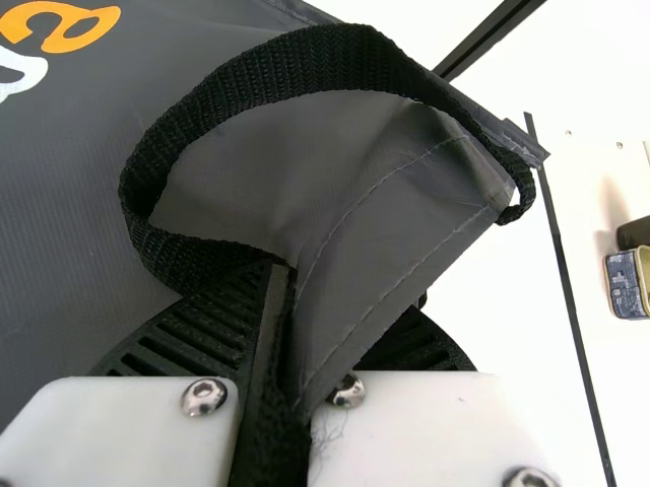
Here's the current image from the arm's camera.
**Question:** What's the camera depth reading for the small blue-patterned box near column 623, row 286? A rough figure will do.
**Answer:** 533 millimeters

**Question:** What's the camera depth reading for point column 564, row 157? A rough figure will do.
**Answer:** 594 millimeters

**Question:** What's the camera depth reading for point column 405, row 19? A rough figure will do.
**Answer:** 397 millimeters

